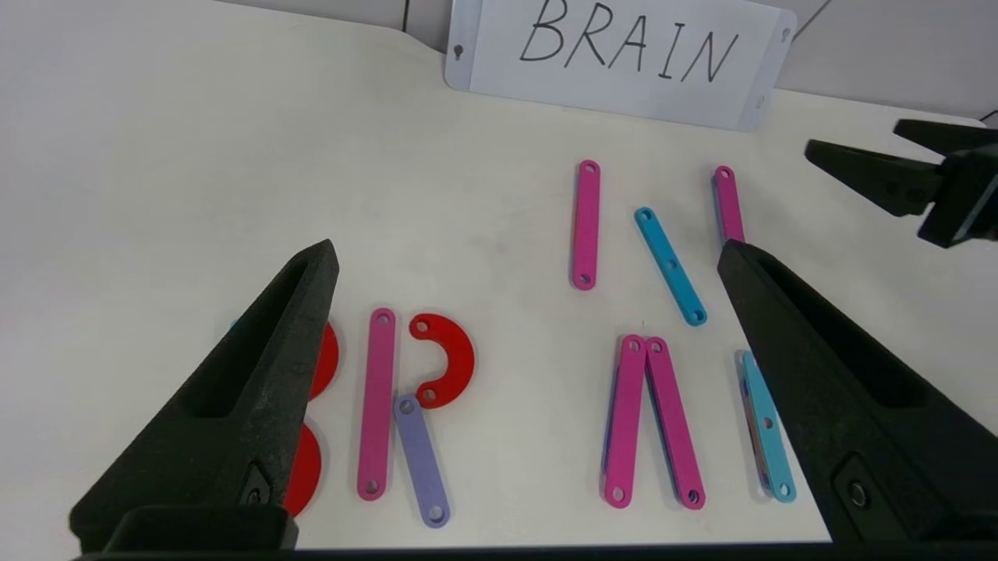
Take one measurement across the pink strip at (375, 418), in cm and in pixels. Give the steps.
Actual size ~ 12.8 cm
Edges: (370, 500), (384, 308)
Size in the image = sqrt((384 - 370)**2 + (500 - 308)**2) = 193 px
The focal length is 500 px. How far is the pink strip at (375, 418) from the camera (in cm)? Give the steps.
Depth = focal length * actual size / size in the image = 500 * 12.8 / 193 = 33.2 cm
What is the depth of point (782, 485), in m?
0.386
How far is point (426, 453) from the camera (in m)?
0.333
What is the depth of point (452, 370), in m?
0.360
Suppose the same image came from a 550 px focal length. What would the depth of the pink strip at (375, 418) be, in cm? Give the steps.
Depth = focal length * actual size / size in the image = 550 * 12.8 / 193 = 36.5 cm
